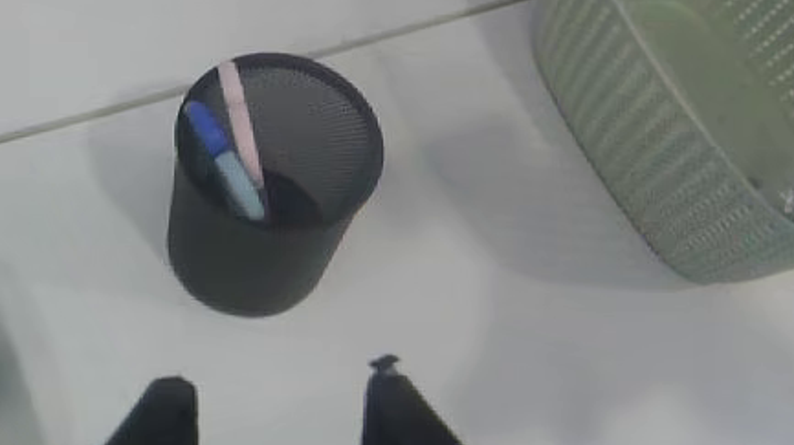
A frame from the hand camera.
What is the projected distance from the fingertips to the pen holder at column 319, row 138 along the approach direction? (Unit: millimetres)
259 mm

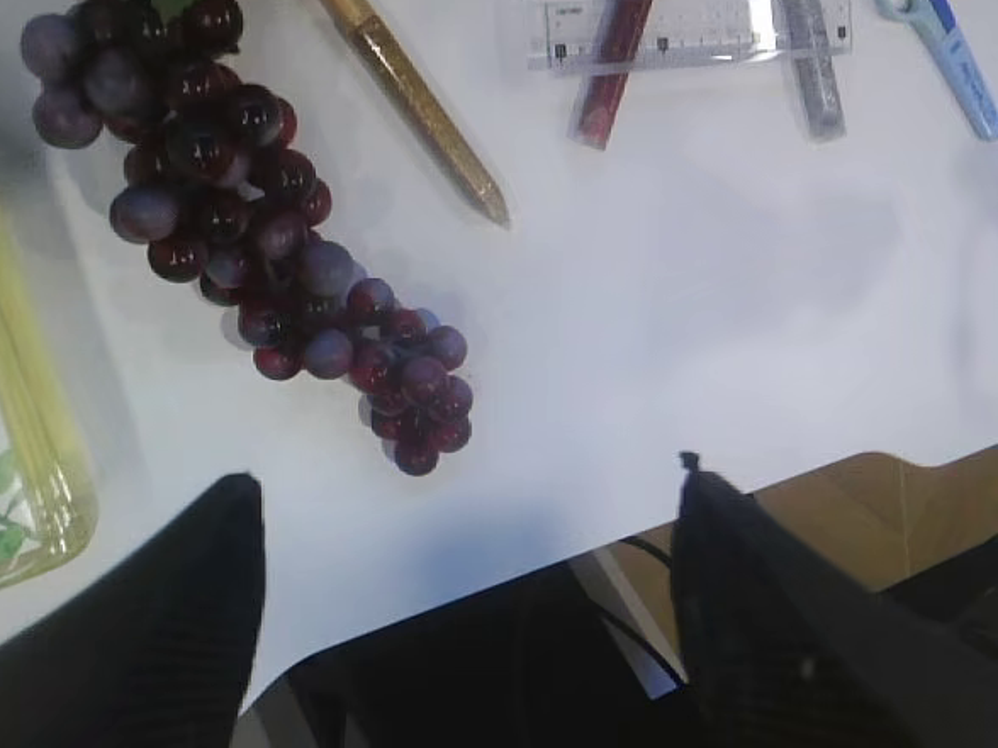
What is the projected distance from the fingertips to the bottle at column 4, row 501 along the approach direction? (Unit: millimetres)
106 mm

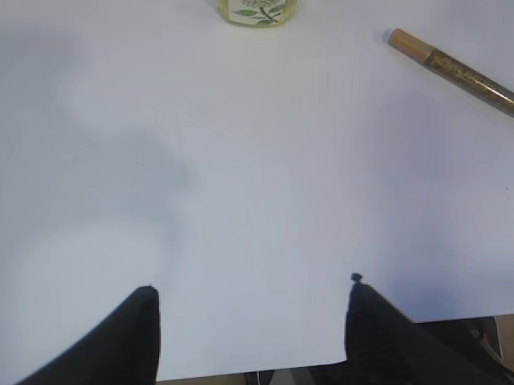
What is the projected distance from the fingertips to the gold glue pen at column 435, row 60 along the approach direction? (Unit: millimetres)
257 mm

